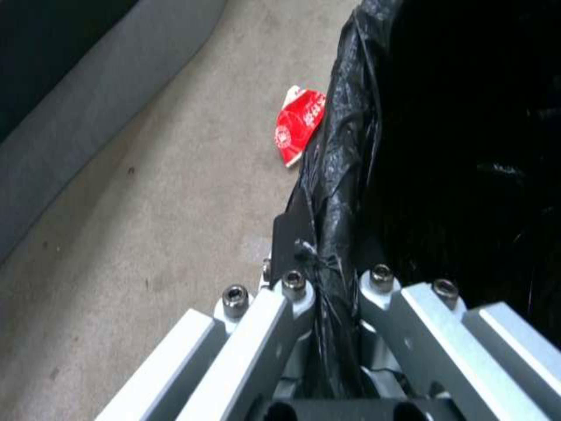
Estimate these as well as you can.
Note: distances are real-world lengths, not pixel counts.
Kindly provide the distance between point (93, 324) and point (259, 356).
57.4 cm
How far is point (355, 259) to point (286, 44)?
84.1 cm
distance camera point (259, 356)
7.2 cm
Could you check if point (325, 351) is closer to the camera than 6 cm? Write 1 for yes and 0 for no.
0
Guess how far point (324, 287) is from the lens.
10.0 cm
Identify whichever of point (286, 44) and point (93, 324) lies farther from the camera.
Point (286, 44)
